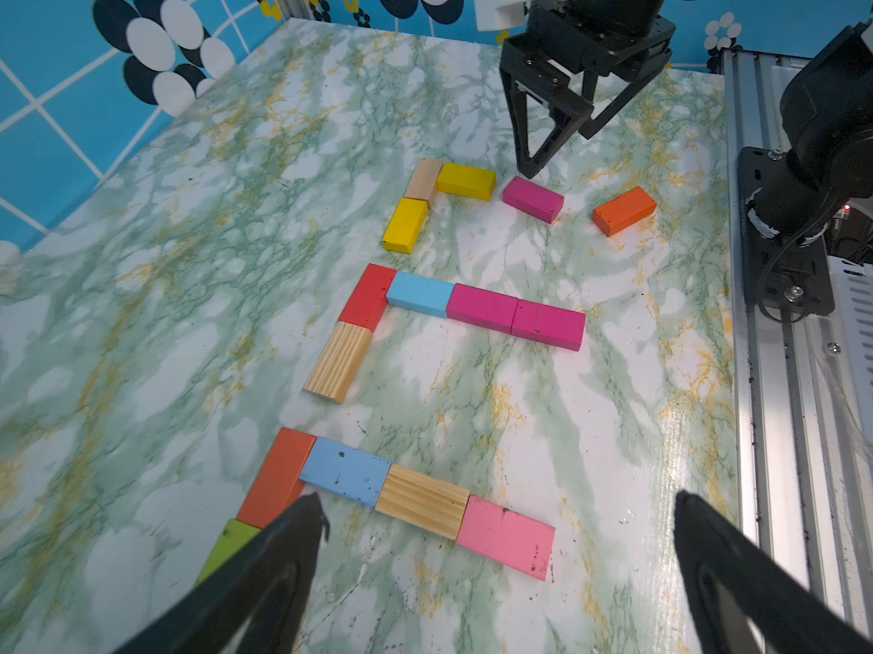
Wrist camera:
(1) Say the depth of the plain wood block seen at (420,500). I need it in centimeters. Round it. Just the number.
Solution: 25
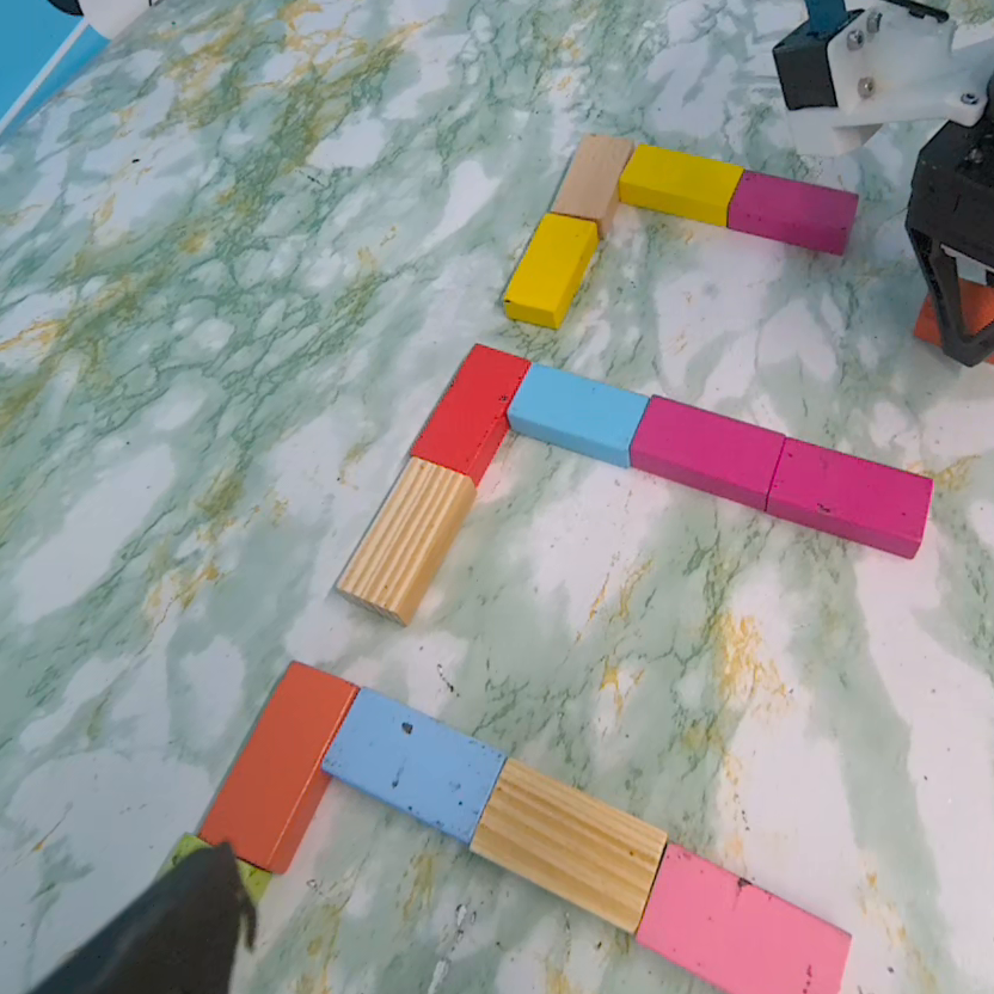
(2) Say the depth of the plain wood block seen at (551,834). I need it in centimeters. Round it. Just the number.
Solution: 26
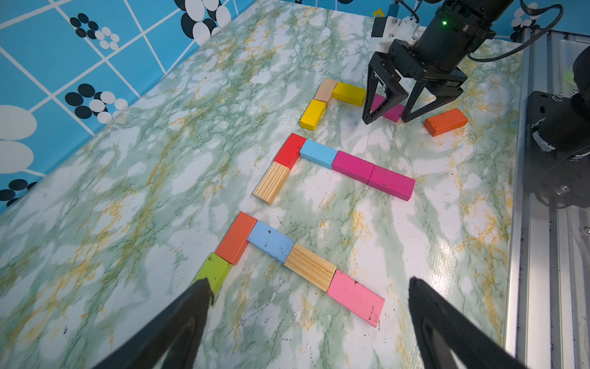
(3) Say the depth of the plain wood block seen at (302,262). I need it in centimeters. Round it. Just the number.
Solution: 26
